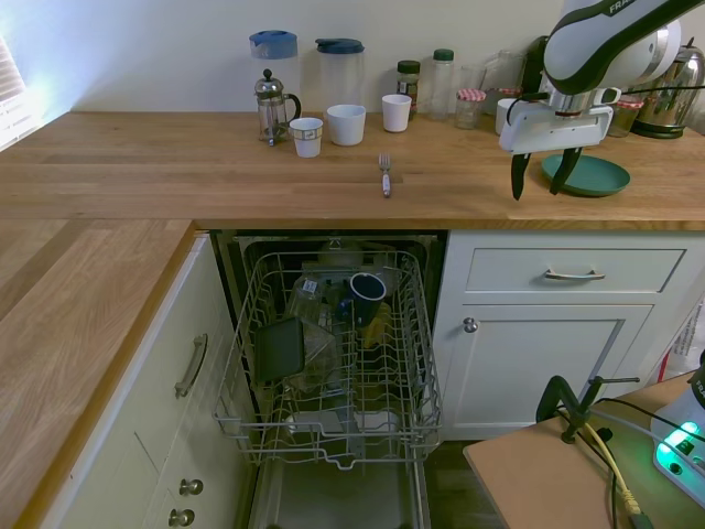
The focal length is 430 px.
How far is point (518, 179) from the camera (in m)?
0.786
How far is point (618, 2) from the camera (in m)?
0.494
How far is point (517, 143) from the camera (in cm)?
72.8
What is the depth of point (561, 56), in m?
0.559
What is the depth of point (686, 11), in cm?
45.8
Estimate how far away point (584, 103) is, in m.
0.686
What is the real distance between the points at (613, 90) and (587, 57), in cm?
21.2
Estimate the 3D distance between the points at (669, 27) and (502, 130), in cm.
24.6
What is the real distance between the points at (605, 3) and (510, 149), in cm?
25.1
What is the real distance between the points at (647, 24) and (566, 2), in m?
0.200
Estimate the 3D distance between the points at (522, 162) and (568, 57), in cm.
22.9
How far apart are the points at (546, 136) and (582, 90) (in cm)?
16.6
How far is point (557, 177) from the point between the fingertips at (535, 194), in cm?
4.9
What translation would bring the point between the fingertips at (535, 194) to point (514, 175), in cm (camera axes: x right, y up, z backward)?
-5.4, 2.8, 3.7
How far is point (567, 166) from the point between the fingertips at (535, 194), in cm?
7.2
